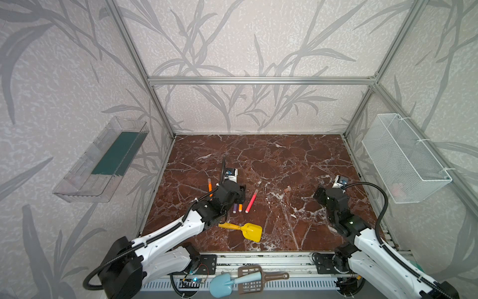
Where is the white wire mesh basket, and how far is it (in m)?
(411, 171), 0.634 m
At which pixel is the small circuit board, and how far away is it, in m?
(194, 280), 0.720 m
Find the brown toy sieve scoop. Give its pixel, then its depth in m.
(258, 286), 0.711 m
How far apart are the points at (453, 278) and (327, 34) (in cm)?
103.6
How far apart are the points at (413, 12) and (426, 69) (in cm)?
23.7
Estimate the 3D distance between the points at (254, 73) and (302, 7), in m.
0.34
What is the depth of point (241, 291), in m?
0.70
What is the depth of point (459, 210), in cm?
60.9
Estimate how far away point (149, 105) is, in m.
1.03
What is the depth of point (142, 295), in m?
0.70
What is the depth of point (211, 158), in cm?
111.1
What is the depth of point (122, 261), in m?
0.45
